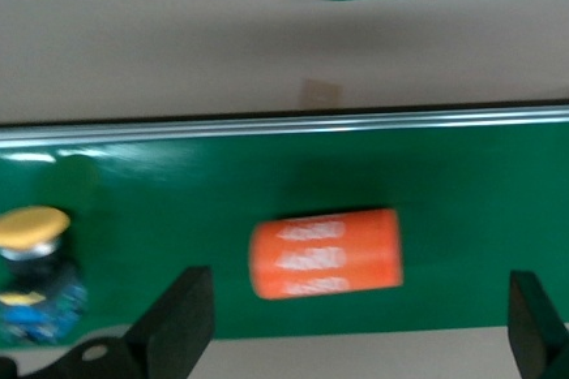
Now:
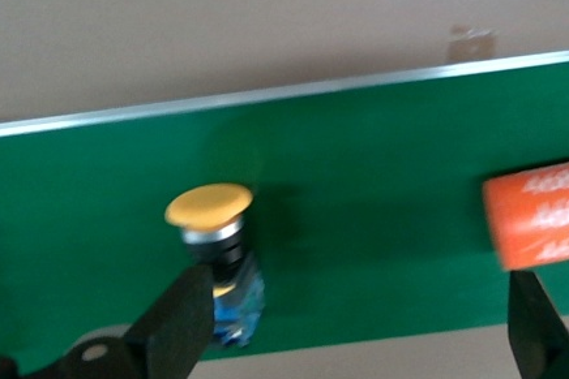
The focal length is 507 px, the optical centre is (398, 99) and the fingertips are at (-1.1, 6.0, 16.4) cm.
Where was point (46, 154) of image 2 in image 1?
out of view
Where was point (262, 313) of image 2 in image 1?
[83, 314]
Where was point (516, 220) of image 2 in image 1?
[266, 261]
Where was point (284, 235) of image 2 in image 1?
[103, 252]
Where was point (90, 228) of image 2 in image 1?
out of view
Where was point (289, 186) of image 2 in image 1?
[108, 212]
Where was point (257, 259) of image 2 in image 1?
[78, 271]
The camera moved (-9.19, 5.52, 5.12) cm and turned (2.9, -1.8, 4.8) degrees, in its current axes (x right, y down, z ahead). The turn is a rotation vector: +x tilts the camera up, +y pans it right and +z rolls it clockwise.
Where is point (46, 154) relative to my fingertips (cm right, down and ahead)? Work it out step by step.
Match in image 1: out of view, so can't triangulate
Depth by eye ≈ 25.7 cm
Right of the camera ≈ -18.1 cm
Down from the camera ≈ 2.8 cm
From the fingertips = (right, down, depth) − fingertips = (-18.1, 2.8, 25.7) − (-1.1, 6.0, 16.4) = (-17.0, -3.2, 9.3) cm
Between the fingers? no
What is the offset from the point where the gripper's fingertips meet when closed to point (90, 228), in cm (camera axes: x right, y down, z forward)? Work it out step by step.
Match in image 1: out of view, so can't triangulate
Depth by eye ≈ 26.6 cm
Right of the camera ≈ -16.4 cm
Down from the camera ≈ 6.9 cm
From the fingertips = (right, down, depth) − fingertips = (-16.4, 6.9, 26.6) − (-1.1, 6.0, 16.4) = (-15.3, 0.9, 10.2) cm
Between the fingers? no
